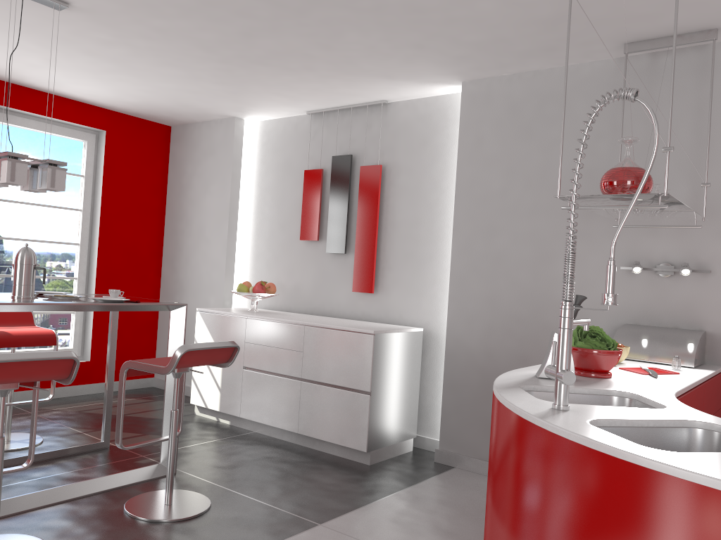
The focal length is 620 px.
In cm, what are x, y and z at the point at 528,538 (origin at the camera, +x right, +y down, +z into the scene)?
(45, 72, 167)

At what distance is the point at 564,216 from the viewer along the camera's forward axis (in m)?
3.79

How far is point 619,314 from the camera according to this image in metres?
3.57

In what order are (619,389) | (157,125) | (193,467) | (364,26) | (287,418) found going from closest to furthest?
(619,389) → (364,26) → (193,467) → (287,418) → (157,125)

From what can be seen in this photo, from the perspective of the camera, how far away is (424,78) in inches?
167

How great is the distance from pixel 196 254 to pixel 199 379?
1.36 metres

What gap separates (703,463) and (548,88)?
9.99 feet

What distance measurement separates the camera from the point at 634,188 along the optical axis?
2599 mm

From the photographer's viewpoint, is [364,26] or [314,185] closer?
[364,26]

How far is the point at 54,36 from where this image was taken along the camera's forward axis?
153 inches

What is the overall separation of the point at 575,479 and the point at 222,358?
2.08m

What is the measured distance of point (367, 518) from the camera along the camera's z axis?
3169 mm

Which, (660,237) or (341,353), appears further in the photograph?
(341,353)

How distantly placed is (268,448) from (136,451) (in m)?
0.86

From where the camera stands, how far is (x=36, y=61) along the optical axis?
4427 millimetres

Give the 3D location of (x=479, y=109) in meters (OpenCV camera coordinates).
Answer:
(0.79, -1.08, 4.18)

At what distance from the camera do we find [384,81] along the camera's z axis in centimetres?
438

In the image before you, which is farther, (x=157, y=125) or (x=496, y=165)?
(x=157, y=125)

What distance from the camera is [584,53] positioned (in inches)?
143

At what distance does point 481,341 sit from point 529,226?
0.81 metres

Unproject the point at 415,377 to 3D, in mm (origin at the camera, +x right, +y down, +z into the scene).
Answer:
(390, 772, 4460)

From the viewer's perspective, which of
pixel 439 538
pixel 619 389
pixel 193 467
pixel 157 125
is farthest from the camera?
pixel 157 125

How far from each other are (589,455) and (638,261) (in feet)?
7.43
